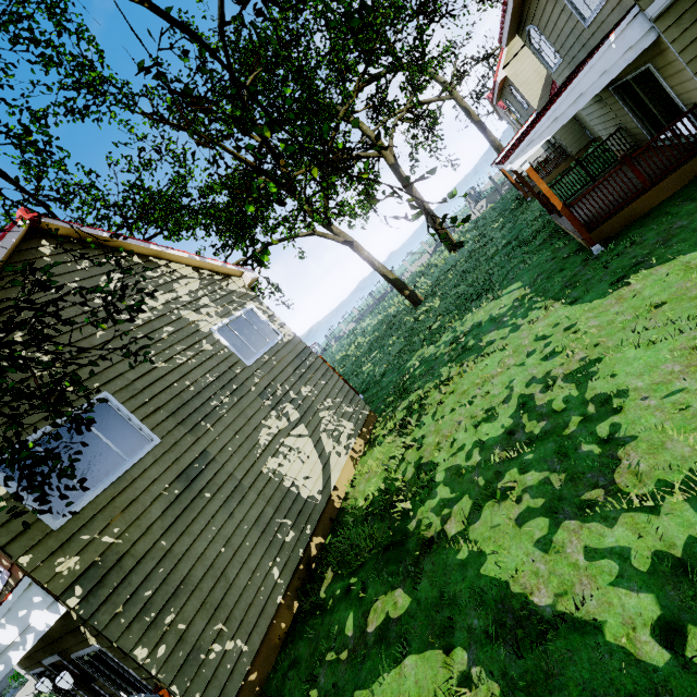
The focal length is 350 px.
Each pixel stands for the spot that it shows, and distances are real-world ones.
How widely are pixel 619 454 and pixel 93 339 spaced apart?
29.3 ft

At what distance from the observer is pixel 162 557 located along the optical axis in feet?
18.9

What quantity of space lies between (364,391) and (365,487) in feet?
25.5

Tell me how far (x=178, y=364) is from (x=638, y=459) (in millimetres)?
8254

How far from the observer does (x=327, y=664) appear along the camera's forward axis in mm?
4984

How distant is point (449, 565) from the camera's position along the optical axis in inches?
184

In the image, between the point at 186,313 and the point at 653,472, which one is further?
the point at 186,313

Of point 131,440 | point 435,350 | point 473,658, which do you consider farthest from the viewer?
point 435,350

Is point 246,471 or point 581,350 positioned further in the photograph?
point 246,471

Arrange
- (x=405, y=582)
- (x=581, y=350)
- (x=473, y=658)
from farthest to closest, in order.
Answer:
(x=581, y=350)
(x=405, y=582)
(x=473, y=658)

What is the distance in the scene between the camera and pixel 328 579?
6.60 m

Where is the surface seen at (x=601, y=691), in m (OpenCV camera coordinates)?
(1.94, 2.62, 2.67)

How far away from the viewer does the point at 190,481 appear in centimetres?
670

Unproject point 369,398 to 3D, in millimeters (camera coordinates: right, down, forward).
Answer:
(880, 2054, 14445)

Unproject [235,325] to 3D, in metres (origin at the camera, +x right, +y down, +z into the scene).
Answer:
(-3.22, -0.67, 9.95)

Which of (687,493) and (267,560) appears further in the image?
(267,560)

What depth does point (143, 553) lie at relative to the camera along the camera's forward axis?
562 centimetres

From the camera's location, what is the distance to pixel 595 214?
31.4 ft

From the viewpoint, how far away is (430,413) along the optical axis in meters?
8.80

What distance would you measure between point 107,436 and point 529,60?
24.9 meters

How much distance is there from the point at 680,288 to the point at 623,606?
15.9 ft

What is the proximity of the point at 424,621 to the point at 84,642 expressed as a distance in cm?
526

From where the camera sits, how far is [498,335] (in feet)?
30.5
